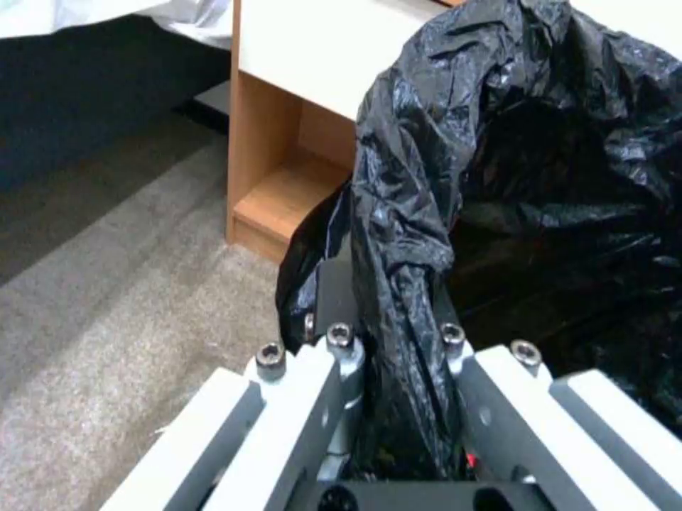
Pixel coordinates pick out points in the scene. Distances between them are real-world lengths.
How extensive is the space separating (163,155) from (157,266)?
0.32 metres

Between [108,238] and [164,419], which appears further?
[108,238]

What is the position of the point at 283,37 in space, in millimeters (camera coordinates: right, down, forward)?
(-83, -241, 515)

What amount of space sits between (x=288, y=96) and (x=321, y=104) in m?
0.26

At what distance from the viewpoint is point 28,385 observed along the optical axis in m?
0.46

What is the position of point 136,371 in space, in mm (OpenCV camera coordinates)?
(-297, 129, 503)

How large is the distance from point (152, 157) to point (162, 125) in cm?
14.1

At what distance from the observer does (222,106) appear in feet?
3.28

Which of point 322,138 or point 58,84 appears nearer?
point 58,84

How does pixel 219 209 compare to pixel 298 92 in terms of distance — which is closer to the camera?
pixel 298 92

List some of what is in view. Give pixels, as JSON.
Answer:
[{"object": "liner", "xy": [405, 284]}]

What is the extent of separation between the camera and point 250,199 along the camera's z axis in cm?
71.0

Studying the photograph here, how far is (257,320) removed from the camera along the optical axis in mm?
613

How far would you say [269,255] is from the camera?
710mm

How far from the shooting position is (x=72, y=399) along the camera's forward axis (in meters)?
0.46

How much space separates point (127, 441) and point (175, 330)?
0.487 ft

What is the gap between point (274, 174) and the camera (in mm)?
793

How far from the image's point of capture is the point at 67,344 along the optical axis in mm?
506
